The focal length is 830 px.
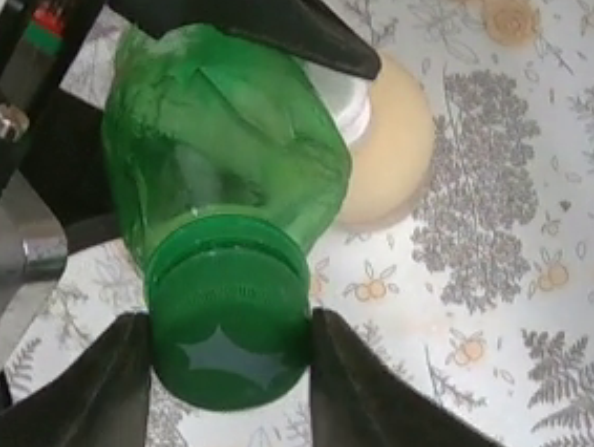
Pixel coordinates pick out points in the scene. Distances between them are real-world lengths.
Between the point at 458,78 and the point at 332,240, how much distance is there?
0.114 metres

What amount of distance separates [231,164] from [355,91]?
0.105 m

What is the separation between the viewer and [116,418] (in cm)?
10.4

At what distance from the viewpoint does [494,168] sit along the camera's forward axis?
18.04 inches

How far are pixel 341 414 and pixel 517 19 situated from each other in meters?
0.399

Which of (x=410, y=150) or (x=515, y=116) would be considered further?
(x=515, y=116)

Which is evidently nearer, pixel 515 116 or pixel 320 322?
pixel 320 322

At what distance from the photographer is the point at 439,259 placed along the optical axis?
1.506 ft

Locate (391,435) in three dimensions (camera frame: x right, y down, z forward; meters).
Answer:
(0.010, 0.023, 0.089)

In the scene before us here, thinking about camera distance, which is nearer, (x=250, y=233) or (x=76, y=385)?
(x=76, y=385)

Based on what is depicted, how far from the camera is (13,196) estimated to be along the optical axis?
12.8cm

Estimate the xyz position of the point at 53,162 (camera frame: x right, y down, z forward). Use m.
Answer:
(-0.068, -0.017, 0.225)

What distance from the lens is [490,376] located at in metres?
0.451

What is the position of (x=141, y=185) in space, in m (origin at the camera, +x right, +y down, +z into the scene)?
(-0.037, -0.009, 0.192)

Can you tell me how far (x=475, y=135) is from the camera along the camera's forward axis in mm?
461

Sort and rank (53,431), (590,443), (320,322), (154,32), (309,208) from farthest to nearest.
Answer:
(590,443) → (309,208) → (154,32) → (320,322) → (53,431)

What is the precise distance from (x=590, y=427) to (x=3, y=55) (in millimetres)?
379

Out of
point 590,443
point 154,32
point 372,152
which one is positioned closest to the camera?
point 154,32

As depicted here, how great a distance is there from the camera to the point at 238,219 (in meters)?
0.151

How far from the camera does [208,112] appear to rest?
189 mm

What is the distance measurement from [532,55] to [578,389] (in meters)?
0.181

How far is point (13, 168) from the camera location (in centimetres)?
11.8

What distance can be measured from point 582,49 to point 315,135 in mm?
309
